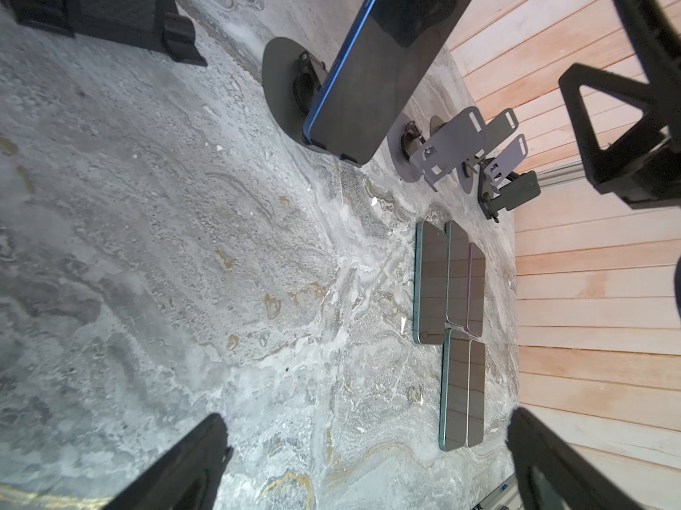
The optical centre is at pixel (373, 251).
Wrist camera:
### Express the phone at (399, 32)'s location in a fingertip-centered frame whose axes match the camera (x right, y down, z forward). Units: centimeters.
[1.9, -18.3, 8.2]

